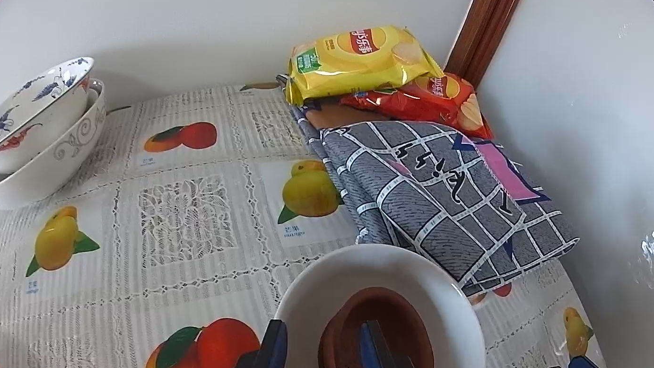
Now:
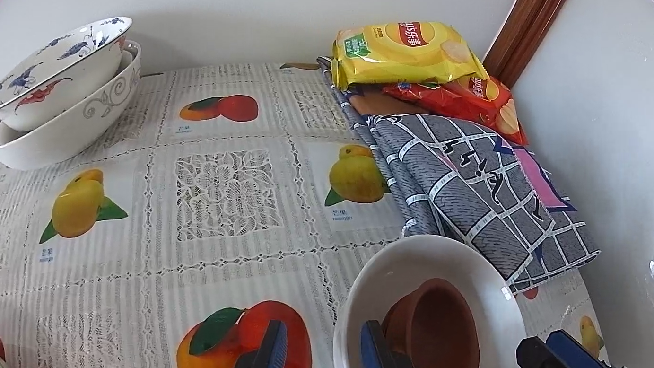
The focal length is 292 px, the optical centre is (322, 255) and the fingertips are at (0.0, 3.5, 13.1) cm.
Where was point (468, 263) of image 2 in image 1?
[412, 267]
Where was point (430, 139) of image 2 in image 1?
[381, 146]
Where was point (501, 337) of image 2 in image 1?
[458, 340]
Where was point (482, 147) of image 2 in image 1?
[440, 147]
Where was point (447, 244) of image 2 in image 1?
[386, 251]
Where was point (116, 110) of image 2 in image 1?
[85, 149]
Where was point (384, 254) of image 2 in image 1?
[317, 267]
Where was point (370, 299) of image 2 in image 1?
[309, 313]
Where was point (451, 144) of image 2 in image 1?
[405, 147]
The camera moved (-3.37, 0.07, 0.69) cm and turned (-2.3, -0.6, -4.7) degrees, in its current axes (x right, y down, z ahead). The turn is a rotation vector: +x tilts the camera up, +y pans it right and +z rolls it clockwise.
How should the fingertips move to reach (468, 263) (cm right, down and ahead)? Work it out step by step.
Match in image 1: (412, 267)
Lens distortion: too large to triangulate
Estimated depth ≈ 16.5 cm
Right of the camera ≈ 9.1 cm
Down from the camera ≈ 0.5 cm
From the fingertips = (right, down, depth) − fingertips = (9.1, 0.5, 16.5) − (0.0, 3.5, 13.1) = (9.1, -3.0, 3.4) cm
Between the fingers? no
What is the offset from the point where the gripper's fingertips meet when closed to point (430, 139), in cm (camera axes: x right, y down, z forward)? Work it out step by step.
Match in image 1: (381, 146)
Lens distortion: too large to triangulate
Estimated depth ≈ 24.2 cm
Right of the camera ≈ 10.0 cm
Down from the camera ≈ -10.7 cm
From the fingertips = (right, down, depth) − fingertips = (10.0, -10.7, 24.2) − (0.0, 3.5, 13.1) = (10.0, -14.2, 11.1) cm
Between the fingers? no
